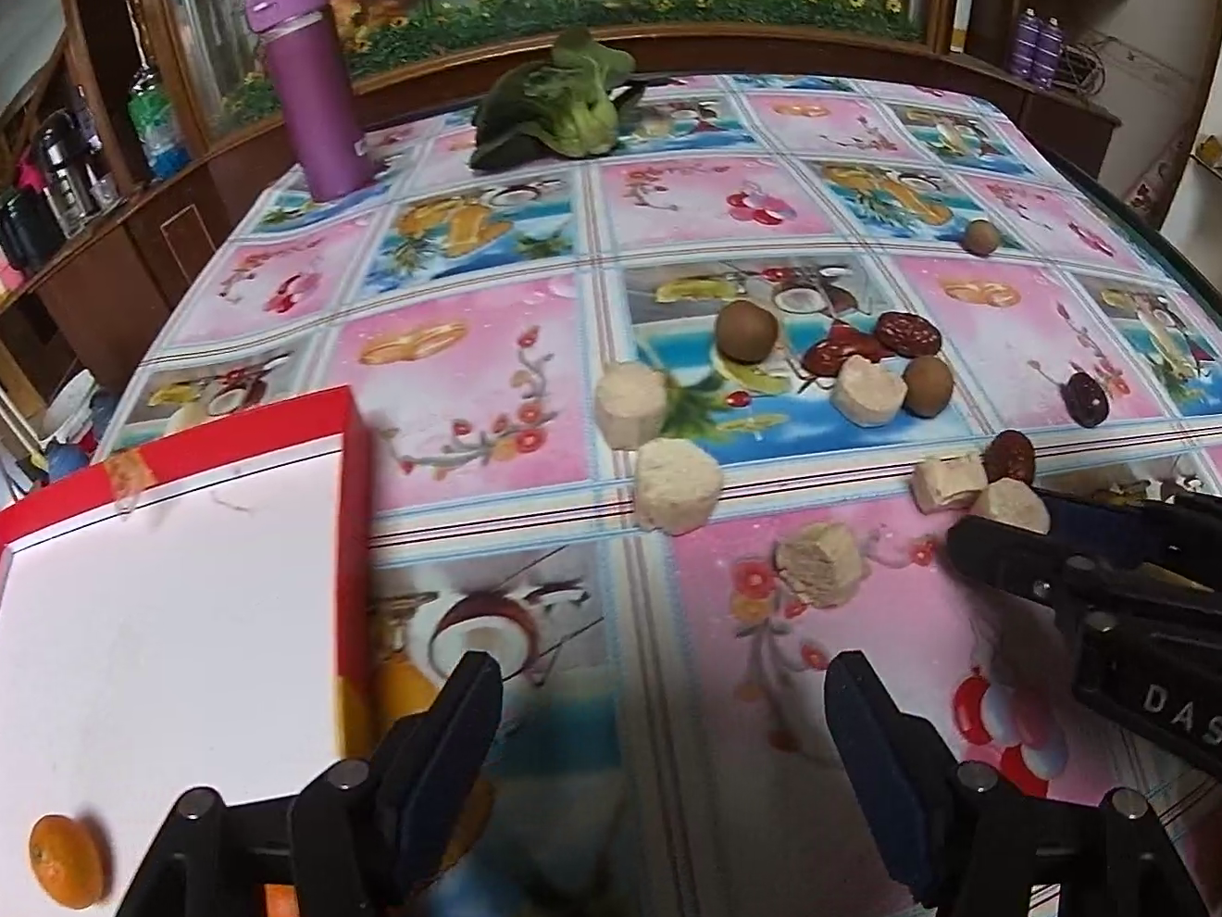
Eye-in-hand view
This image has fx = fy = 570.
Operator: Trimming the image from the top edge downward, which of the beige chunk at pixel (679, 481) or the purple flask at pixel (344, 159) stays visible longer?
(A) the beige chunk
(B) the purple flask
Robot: A
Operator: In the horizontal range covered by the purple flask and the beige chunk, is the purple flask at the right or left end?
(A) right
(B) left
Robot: B
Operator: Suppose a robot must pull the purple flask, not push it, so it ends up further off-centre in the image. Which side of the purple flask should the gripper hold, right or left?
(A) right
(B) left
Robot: B
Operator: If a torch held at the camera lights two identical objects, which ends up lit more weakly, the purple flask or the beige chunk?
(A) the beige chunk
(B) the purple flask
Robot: B
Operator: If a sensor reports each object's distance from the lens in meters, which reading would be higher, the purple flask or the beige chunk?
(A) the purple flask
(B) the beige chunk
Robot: A
